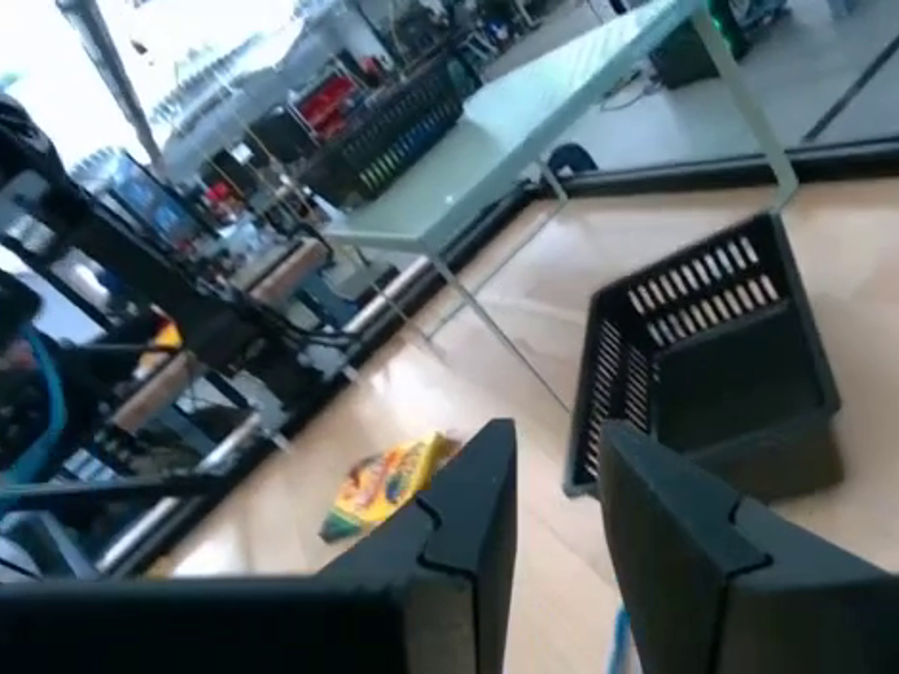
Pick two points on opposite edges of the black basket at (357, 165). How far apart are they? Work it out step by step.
True size ≈ 15.1 cm
Edge pixels: (323, 196), (451, 78)
Size in pixels = √((451 − 323)² + (196 − 78)²) = 174 px
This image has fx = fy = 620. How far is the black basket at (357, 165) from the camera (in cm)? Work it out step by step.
Distance from the camera = focal length × true size ÷ size in pixels = 620 × 15.1 ÷ 174 = 53.8 cm
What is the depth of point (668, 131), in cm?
305.1
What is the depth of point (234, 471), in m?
0.698
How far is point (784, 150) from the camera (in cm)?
43.0
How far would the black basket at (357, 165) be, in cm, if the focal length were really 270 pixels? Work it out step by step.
Distance from the camera = focal length × true size ÷ size in pixels = 270 × 15.1 ÷ 174 = 23.4 cm
